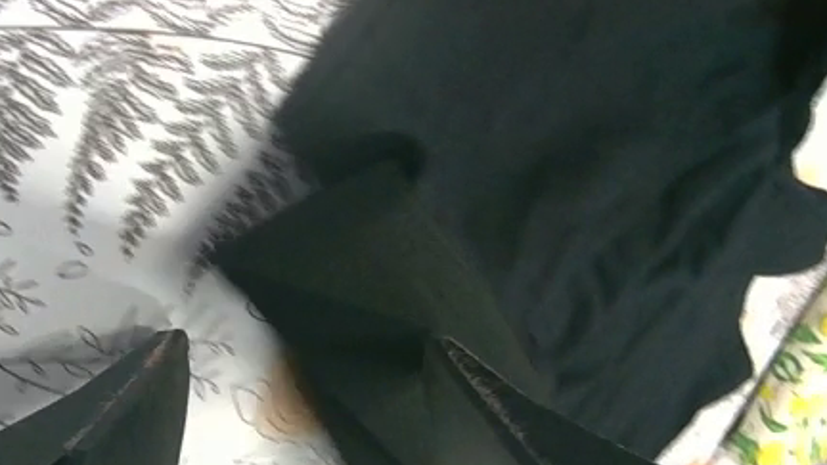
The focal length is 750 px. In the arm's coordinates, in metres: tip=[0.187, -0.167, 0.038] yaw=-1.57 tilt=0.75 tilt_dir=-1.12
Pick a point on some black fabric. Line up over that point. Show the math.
Black fabric: at (613, 2)
Where the gripper would land: (261, 320)
Error right in the picture ≈ 0.111 m
Error up in the picture ≈ 0.049 m
Picture right, in the arm's axes = (cos(yaw), sin(yaw)) = (cos(-1.57), sin(-1.57)) = (0.001, -1.000)
Picture up, in the arm's axes = (-sin(yaw), cos(yaw)) = (1.000, 0.001)
Move = error right × picture right + error up × picture up = 0.111 × (0.001, -1.000) + 0.049 × (1.000, 0.001) = (0.049, -0.111) m
Target = tip + move = (0.187, -0.167) + (0.049, -0.111) = (0.236, -0.278) m
Distance to move = √(0.049² + (-0.111)²) = 0.121 m
Lined up already (within 0.02 m)? 0.121 ≥ 0.02, so no
